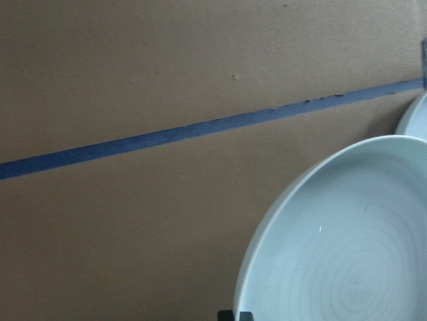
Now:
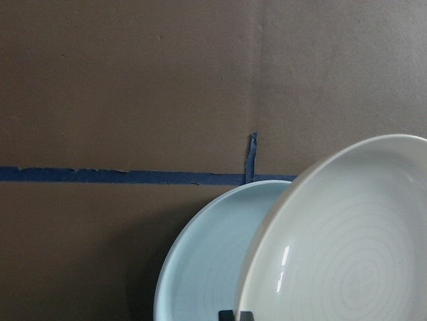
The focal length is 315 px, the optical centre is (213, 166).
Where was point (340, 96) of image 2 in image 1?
out of view
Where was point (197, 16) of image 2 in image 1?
out of view
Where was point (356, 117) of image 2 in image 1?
out of view
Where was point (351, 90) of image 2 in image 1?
out of view
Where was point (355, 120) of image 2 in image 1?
out of view
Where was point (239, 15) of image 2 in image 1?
out of view
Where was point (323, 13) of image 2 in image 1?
out of view
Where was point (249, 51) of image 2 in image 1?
out of view
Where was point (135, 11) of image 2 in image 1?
out of view
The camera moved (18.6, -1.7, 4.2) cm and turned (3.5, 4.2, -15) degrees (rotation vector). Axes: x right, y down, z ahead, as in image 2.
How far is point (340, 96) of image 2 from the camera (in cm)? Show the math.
In image 1: out of view, so can't triangulate
Estimated depth ≈ 29.3 cm
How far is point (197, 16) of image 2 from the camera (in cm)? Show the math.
In image 1: out of view, so can't triangulate
Estimated depth ≈ 24.3 cm
